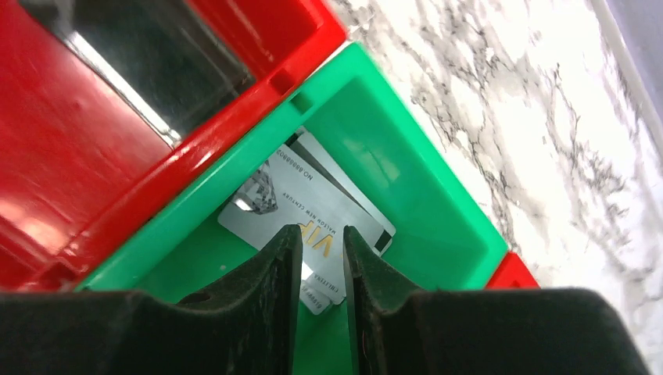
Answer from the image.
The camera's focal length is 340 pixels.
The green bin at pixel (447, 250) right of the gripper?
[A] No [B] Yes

[B]

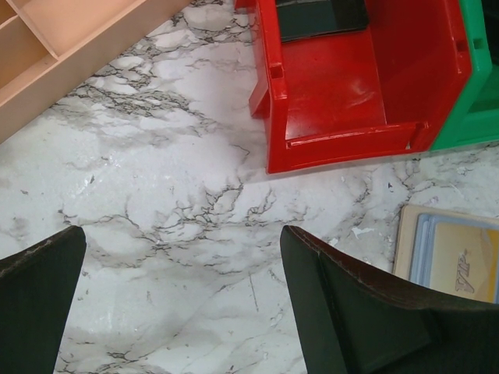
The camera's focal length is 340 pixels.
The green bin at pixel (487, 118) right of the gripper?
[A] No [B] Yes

[B]

